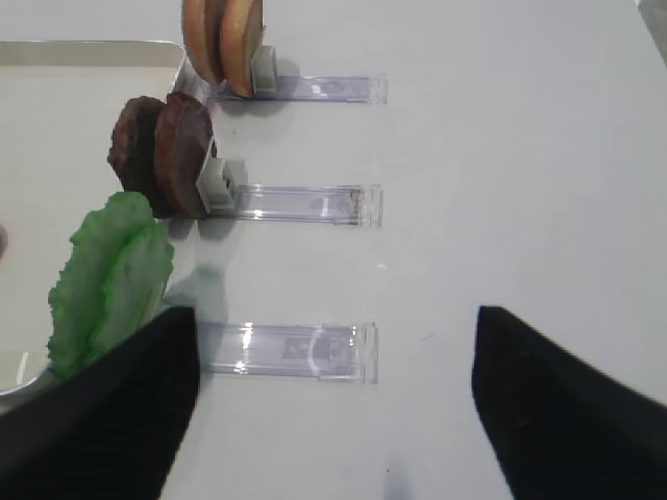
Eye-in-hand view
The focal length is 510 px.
depth of pixel column 362, row 96:
36.3 cm
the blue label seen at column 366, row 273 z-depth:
Not found
the meat patties seen at column 162, row 154 distance from viewpoint:
25.4 cm
farther object (the lettuce seen at column 109, row 276 | pixel column 291, row 354):
Pixel column 291, row 354
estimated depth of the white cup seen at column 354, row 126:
No white cup in this image
